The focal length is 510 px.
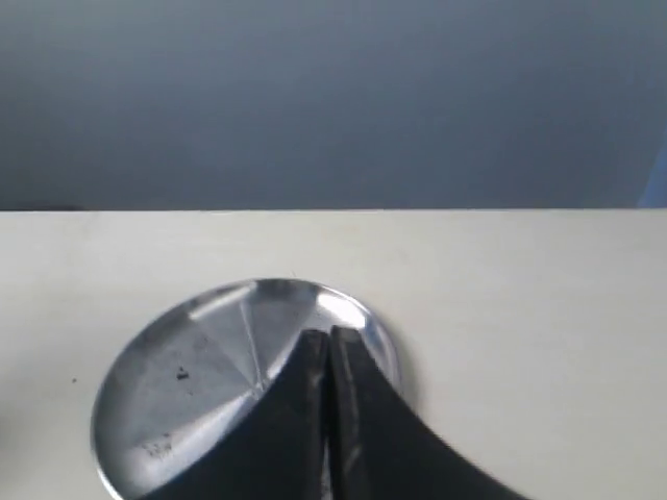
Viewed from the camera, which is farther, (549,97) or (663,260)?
(549,97)

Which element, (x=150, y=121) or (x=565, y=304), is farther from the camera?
(x=150, y=121)

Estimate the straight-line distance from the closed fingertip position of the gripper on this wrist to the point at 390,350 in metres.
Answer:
0.349

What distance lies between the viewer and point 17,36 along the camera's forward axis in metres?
0.827

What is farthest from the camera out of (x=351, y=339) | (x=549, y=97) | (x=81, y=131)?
(x=81, y=131)

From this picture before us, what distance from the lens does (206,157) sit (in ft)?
2.967

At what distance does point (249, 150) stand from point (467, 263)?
46.2cm

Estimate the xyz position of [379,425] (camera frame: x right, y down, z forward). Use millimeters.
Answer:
(7, 29, 77)

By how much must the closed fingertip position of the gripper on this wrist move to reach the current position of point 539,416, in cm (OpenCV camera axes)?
(16.4, 11.5, 28.8)

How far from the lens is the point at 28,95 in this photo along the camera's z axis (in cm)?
89.3

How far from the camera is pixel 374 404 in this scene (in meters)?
0.084

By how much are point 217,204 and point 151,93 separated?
0.747 ft

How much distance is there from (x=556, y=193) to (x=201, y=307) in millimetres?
617

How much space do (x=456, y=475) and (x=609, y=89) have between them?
2.638ft

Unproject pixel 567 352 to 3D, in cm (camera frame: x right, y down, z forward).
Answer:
(20.7, 10.8, 45.6)

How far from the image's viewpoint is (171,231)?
2.128 ft

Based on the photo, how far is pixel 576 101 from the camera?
0.754 metres

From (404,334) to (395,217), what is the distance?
7.69 inches

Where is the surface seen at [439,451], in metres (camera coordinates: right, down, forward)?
(0.015, 0.030, 0.071)

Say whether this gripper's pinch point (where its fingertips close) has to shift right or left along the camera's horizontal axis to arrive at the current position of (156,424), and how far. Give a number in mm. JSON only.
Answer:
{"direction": "left", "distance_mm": 142}

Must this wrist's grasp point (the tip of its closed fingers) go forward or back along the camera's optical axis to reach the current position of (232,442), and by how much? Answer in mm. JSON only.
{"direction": "back", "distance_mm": 48}

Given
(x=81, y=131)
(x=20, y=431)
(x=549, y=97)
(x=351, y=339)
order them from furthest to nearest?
(x=81, y=131)
(x=549, y=97)
(x=20, y=431)
(x=351, y=339)

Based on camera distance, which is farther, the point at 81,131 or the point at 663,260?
the point at 81,131

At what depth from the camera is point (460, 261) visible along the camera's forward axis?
0.565 meters

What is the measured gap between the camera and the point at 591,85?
73.7 cm

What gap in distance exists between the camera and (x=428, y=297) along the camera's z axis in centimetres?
52.3

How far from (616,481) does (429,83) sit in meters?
0.567
